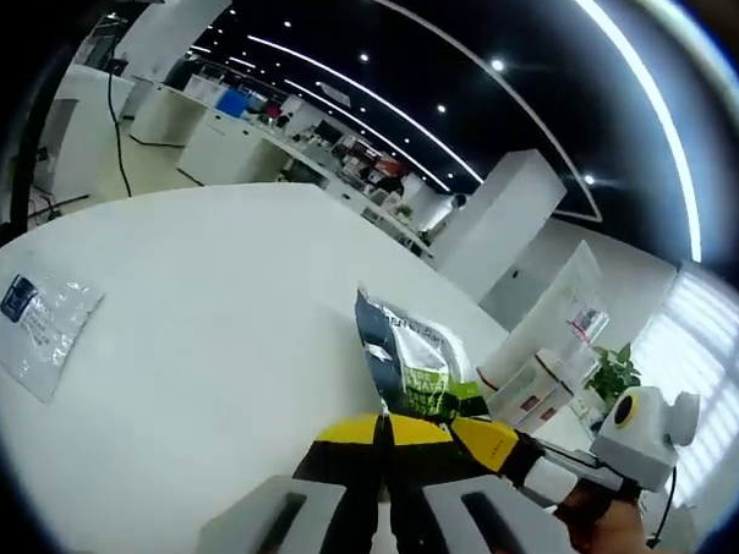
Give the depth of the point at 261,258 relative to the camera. 23.1 cm
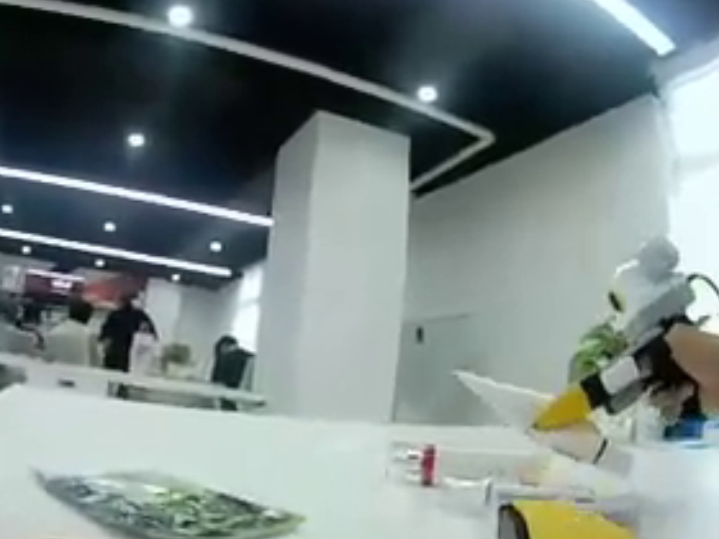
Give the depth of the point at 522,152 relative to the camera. 366.8 cm
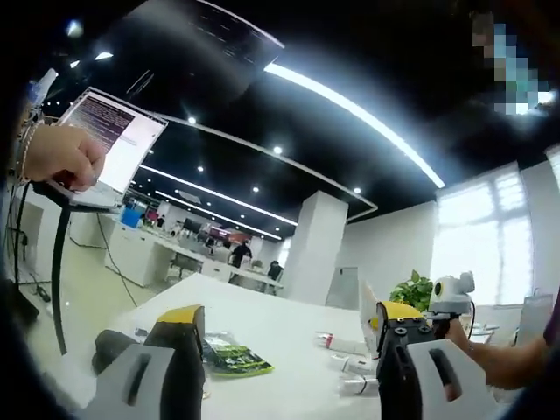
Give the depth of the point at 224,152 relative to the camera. 321.3 cm
